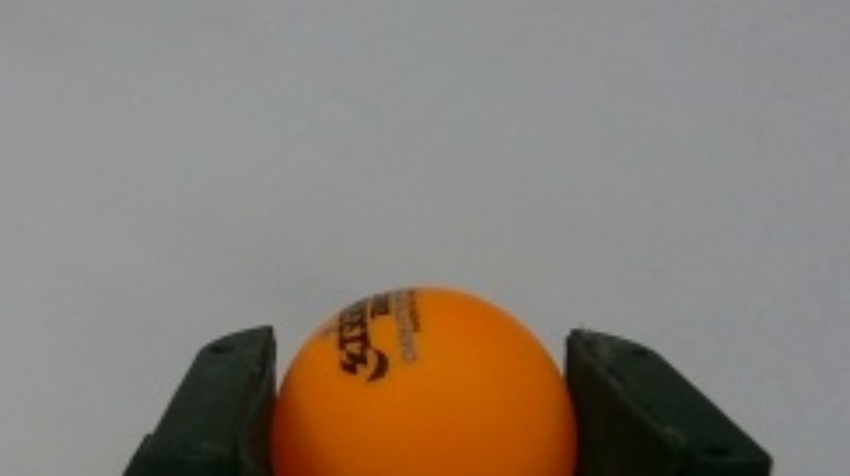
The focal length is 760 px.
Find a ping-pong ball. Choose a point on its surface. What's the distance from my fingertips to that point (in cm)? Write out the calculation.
Where the fingertips would meet: at (419, 390), depth ~ 11.2 cm
Ping-pong ball: at (425, 425), depth ~ 7.7 cm
Ahead = object depth - fingertip depth = 7.7 - 11.2 = -3.5 cm
Right of the fingertips ~ -0.2 cm
Down from the fingertips ~ 0.1 cm
Total distance = sqrt(ahead**2 + right**2 + down**2) = sqrt((-3.5)**2 + (-0.2)**2 + 0.1**2) = 3.5 cm
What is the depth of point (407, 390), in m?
0.077
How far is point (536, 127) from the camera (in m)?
0.208
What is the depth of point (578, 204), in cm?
19.5
